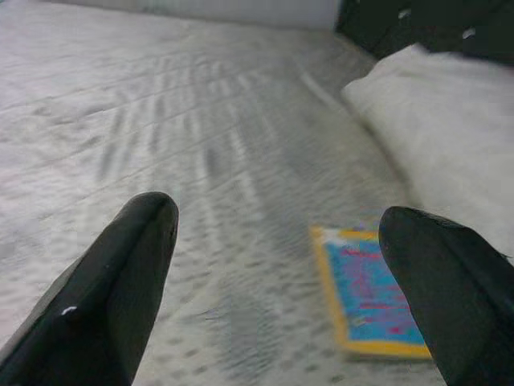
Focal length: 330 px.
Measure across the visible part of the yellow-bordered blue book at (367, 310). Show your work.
Physical span ≈ 16.1 cm
Edge pixels: (332, 228), (387, 356)
Apparent span = √((387 - 332)² + (356 - 228)²) = 139 px
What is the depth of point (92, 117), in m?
0.566
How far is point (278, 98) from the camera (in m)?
0.756
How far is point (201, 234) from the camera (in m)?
0.387
